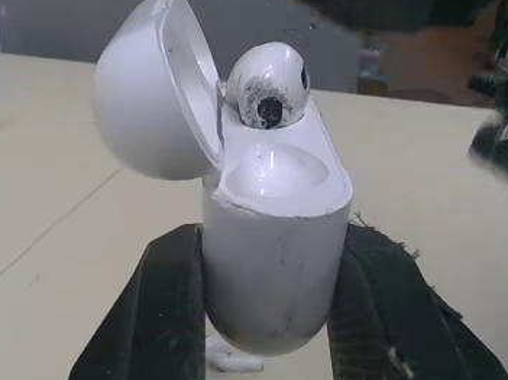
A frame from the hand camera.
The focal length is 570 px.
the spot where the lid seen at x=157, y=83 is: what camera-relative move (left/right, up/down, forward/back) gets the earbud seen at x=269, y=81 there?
Left: 1.5 cm, down: 0.3 cm and back: 1.3 cm.
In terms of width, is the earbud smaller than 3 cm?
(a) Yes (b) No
a
